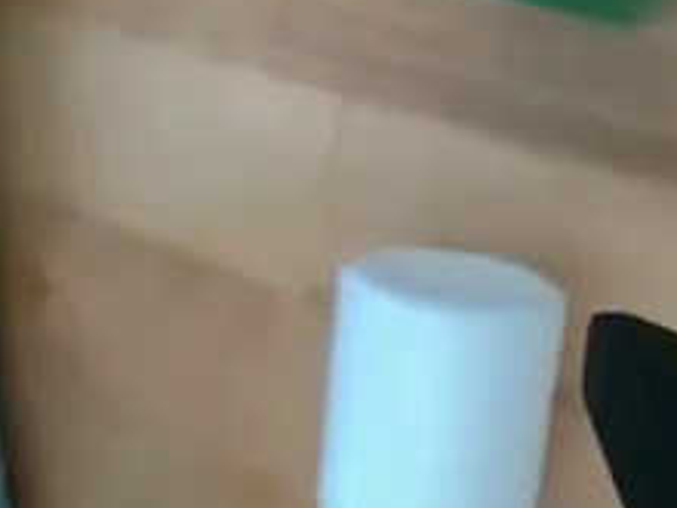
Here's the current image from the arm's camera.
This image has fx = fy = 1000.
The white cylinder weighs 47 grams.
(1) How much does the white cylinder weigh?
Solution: The white cylinder weighs 47 grams.
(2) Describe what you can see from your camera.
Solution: A plain white cylinder stands in front of a light brown, wood-like surface. Part of a black gripper finger shows at the right edge, and a bit of something green is cut off at the top. The image is rather blurry.
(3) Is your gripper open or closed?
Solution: I can't tell for sure, because only one black finger is clearly visible at the right edge.
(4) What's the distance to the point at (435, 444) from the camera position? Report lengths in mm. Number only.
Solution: 168
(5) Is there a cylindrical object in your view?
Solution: Yes, there is a cylinder in view.
